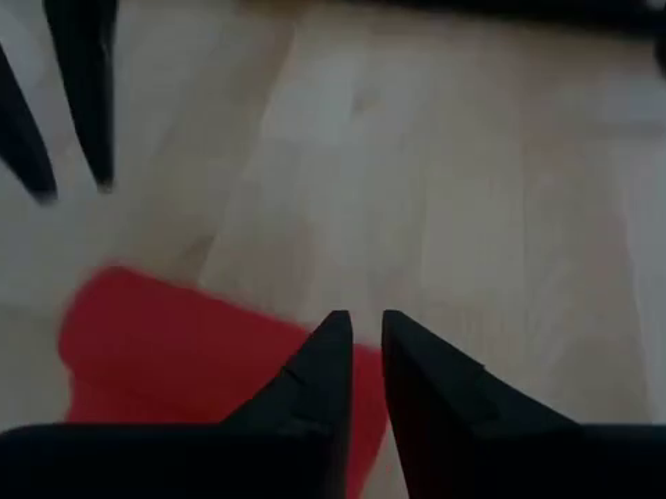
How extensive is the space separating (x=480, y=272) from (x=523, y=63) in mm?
139

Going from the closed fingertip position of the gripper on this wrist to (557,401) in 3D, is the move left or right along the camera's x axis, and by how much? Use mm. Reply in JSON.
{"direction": "right", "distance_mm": 69}

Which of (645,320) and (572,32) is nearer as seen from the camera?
(645,320)

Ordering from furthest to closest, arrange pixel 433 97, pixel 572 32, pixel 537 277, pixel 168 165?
1. pixel 572 32
2. pixel 433 97
3. pixel 168 165
4. pixel 537 277

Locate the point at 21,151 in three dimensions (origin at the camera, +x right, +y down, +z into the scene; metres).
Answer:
(-0.081, -0.026, 0.115)

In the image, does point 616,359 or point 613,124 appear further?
point 613,124

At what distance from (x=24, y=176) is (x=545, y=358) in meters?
0.18

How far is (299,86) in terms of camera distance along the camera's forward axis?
23.4 centimetres

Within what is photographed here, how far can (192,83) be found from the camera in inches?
9.20

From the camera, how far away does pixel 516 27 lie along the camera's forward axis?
268mm

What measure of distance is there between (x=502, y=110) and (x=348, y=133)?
80 mm

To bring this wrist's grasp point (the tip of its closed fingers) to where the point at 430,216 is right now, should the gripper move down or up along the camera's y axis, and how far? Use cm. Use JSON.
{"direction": "up", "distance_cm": 3.3}

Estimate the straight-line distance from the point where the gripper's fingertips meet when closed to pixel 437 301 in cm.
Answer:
7.3

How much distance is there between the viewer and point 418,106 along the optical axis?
0.753ft

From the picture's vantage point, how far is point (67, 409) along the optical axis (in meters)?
0.15

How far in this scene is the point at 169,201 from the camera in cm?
19.5

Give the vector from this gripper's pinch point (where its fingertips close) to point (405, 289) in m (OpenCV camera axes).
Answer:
(0.021, -0.004, 0.067)

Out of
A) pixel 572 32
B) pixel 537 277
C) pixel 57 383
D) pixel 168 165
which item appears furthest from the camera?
pixel 572 32

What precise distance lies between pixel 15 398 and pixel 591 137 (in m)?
0.27

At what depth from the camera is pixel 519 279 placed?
0.18m

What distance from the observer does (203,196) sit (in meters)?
0.20

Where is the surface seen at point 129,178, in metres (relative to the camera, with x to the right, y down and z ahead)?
(-0.092, -0.032, 0.200)

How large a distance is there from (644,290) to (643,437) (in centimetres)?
17.5

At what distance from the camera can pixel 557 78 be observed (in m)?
0.24

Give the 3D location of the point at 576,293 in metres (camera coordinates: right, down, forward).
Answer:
(0.095, 0.017, 0.178)

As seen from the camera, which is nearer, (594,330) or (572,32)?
(594,330)

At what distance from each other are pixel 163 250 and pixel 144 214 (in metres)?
0.02
